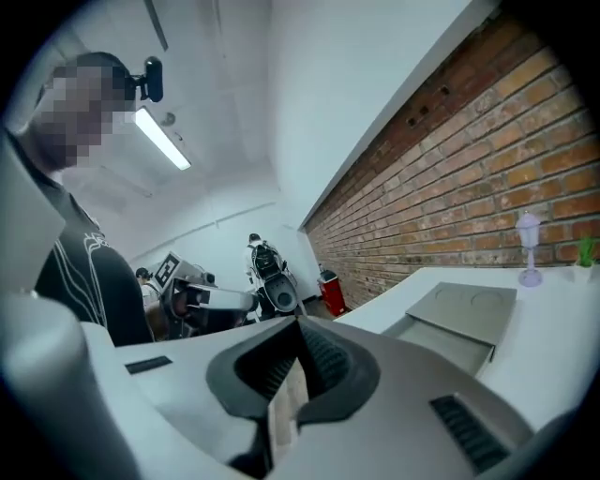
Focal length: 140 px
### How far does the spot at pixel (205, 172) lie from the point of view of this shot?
The camera is 235.1 centimeters from the spot at pixel (205, 172).

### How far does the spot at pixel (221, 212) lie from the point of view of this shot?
The camera is 248.8 centimeters from the spot at pixel (221, 212).

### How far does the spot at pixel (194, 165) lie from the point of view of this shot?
The camera is 204.6 centimeters from the spot at pixel (194, 165).

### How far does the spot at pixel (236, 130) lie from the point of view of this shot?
The camera is 176.9 centimeters from the spot at pixel (236, 130).

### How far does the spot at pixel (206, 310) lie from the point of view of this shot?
The camera is 16.9 centimeters from the spot at pixel (206, 310).

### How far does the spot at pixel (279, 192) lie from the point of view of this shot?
The camera is 266.2 centimeters from the spot at pixel (279, 192).

